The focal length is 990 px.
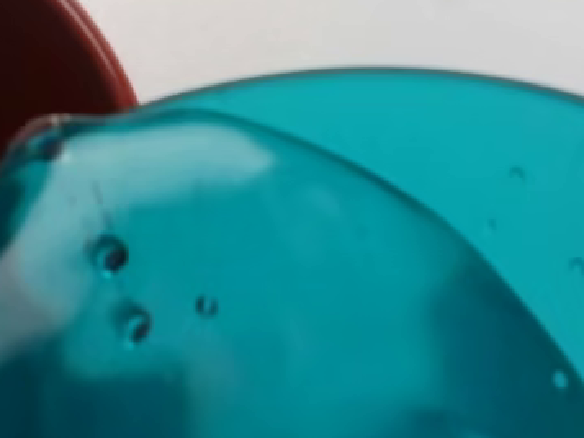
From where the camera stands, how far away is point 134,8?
251 mm

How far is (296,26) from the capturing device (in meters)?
0.275

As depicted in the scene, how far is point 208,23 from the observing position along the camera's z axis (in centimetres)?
26.1

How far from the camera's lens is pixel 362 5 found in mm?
289

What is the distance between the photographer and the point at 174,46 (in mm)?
254

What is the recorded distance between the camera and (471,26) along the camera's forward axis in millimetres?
310

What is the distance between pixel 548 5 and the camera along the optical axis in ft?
1.083

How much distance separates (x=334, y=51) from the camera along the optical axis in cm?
28.0
